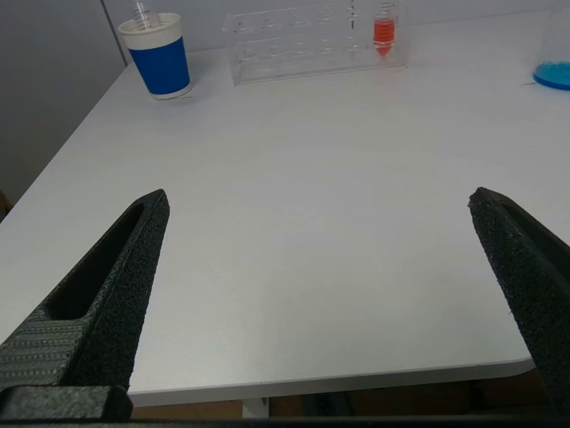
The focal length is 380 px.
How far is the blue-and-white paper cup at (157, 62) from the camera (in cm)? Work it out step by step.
Real size ≈ 9.0 cm
Edges: (150, 28), (165, 98)
Apparent size = √((165 − 150)² + (98 − 28)²) = 72 px
Distance = focal length × real size / apparent size = 380 × 9.0 / 72 = 47.5 cm
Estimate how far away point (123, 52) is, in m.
0.710
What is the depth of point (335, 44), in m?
0.547
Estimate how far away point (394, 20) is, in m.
0.496
